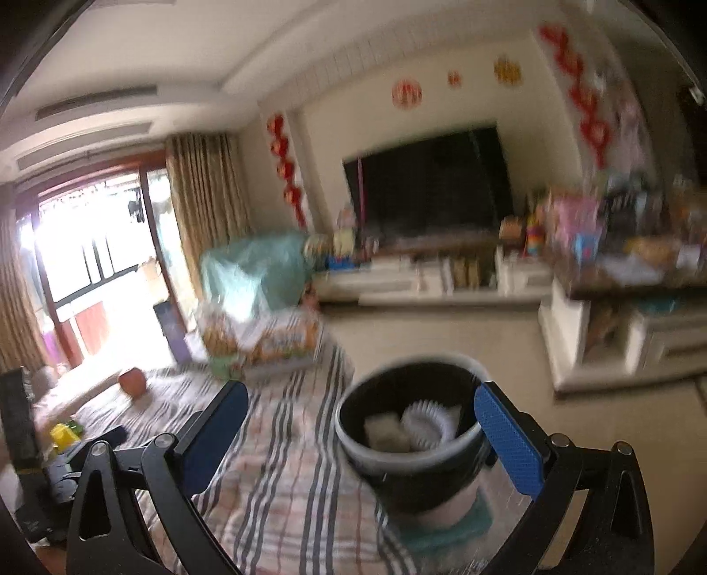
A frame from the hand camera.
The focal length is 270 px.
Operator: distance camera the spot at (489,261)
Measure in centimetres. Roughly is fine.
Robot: That's 167 centimetres.
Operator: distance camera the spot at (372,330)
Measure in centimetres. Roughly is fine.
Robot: That's 184 centimetres.
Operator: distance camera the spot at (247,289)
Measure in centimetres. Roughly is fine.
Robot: That's 209 centimetres.
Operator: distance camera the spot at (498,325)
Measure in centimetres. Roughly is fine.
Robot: That's 144 centimetres.
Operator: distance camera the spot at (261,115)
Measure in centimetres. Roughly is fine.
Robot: That's 222 centimetres.
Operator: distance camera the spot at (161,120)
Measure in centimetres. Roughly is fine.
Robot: That's 158 centimetres.
